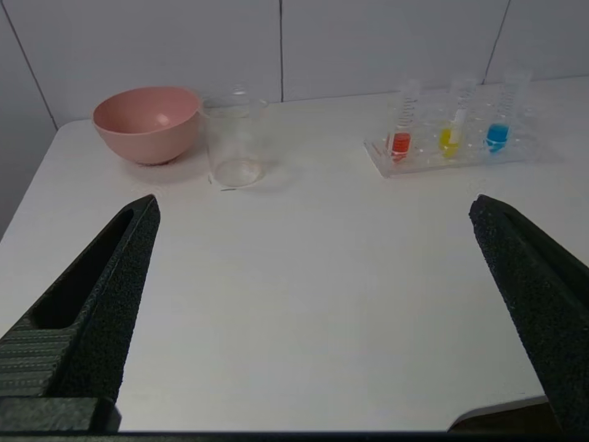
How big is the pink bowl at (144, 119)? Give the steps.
Physical size ≈ 13.8 cm
Edge pixels: (95, 125), (198, 125)
Apparent size = 198 - 95 = 103 px
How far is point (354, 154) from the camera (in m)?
0.573
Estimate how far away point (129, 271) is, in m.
0.097
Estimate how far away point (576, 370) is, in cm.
7.5
